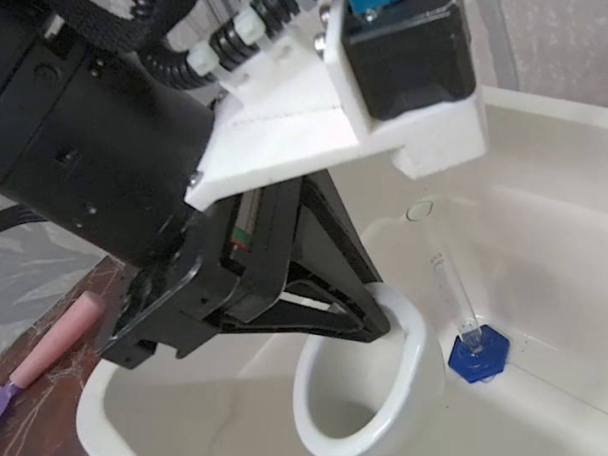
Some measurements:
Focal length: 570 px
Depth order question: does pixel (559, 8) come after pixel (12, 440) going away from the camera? no
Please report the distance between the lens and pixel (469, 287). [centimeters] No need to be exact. approx. 38 cm
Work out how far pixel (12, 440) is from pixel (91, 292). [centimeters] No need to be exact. approx. 16 cm
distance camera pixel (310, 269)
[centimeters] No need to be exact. approx. 20 cm
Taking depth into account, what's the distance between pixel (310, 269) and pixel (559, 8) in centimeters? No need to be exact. approx. 34 cm
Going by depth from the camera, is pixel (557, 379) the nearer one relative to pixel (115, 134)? no
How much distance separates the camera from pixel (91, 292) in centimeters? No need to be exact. approx. 65 cm
